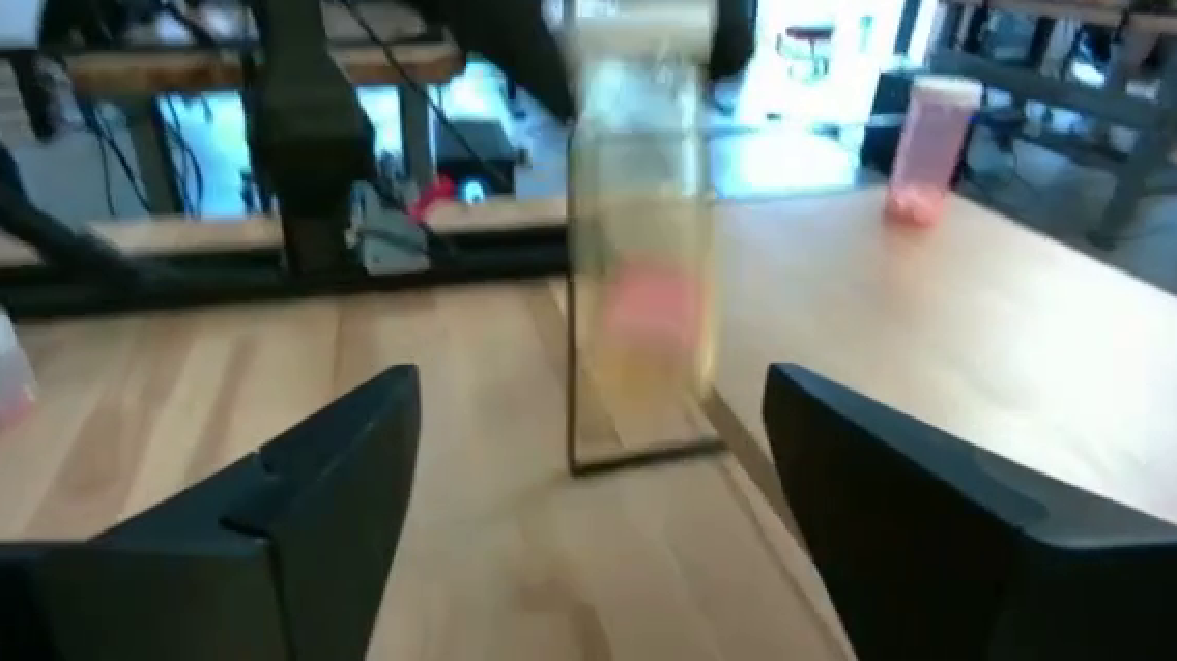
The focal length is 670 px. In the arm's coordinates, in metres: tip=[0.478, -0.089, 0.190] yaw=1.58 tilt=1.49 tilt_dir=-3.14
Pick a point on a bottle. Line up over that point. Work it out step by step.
Bottle: pixel (643, 17)
Going straight down, the gripper lands at: (609, 396)
Error right in the image ≈ 0.002 m
Error up in the image ≈ 0.015 m
Image right, in the arm's axes = (cos(yaw), sin(yaw)) = (cos(1.58), sin(1.58)) = (-0.009, 1.000)
Image up, in the arm's axes = (-sin(yaw), cos(yaw)) = (-1.000, -0.009)
Move = error right · image right + error up · image up = 0.002 · (-0.009, 1.000) + 0.015 · (-1.000, -0.009) = (-0.015, 0.002) m
Target = tip + move = (0.478, -0.089) + (-0.015, 0.002) = (0.463, -0.087) m
Length of the move = √((-0.015)² + 0.002²) = 0.015 m
Lined up before moving (within 0.02 m)? 0.015 < 0.02, so yes
